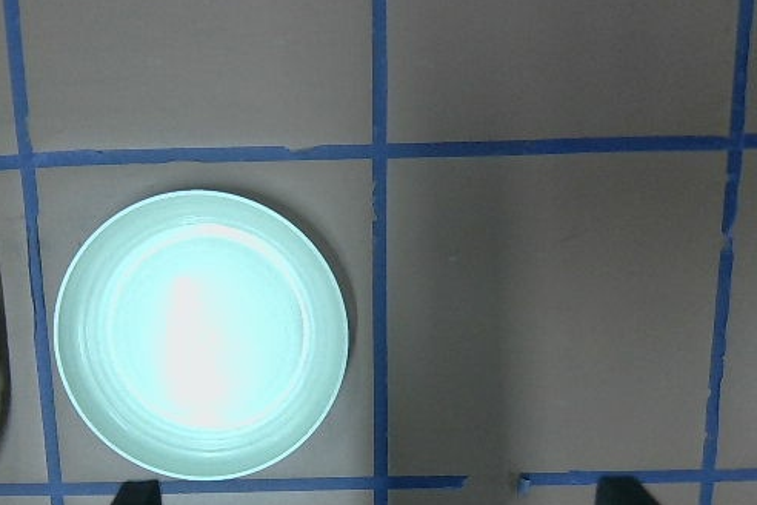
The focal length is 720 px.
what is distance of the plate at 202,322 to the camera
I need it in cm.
49.7 centimetres
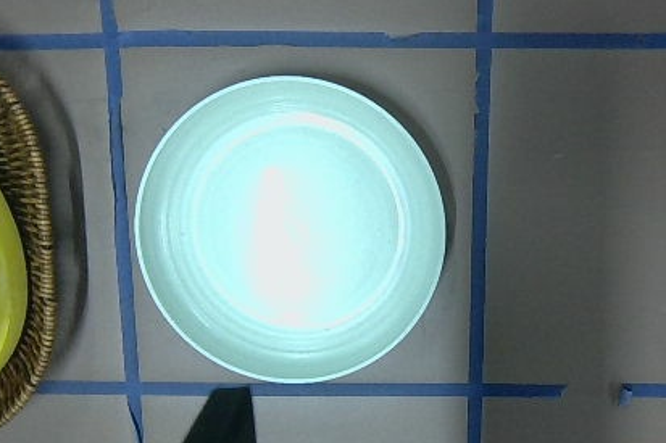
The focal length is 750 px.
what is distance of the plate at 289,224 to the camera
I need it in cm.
49.5 centimetres
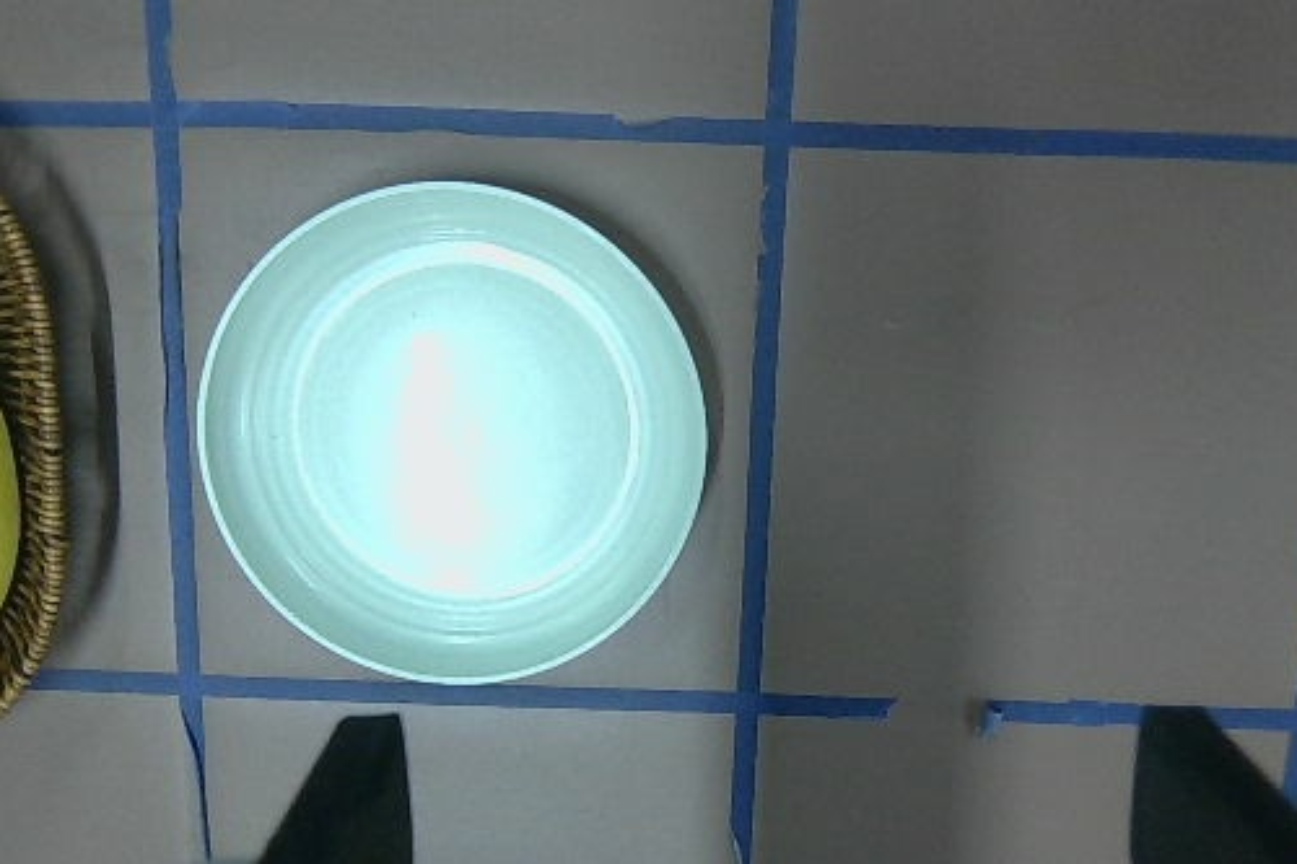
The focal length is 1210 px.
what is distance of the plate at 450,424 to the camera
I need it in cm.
48.7 centimetres
